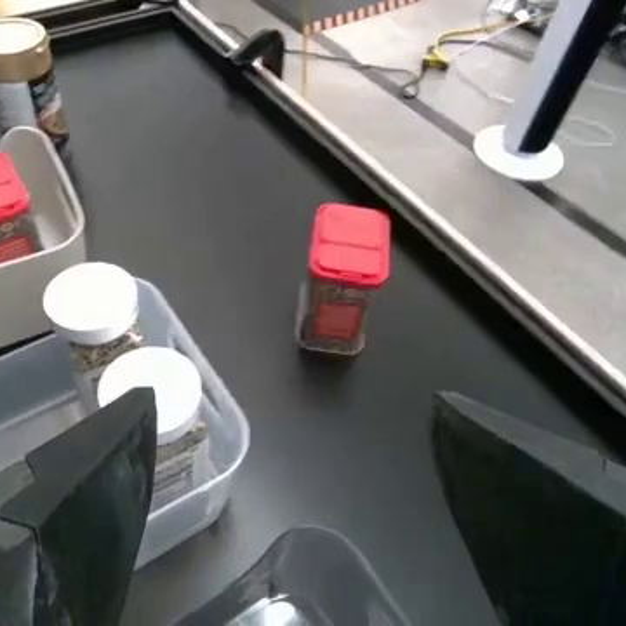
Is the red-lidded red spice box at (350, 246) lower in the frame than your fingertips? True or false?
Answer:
False.
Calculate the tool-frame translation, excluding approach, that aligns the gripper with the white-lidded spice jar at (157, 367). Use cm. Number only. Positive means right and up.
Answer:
-5.0, -5.7
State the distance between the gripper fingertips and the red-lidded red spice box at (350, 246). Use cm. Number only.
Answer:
25.5
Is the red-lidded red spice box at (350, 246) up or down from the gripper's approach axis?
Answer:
down
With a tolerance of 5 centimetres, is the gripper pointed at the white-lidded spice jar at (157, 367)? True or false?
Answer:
False.
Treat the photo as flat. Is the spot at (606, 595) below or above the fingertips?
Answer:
Below.
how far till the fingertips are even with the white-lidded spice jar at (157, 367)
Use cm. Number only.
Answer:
13.6
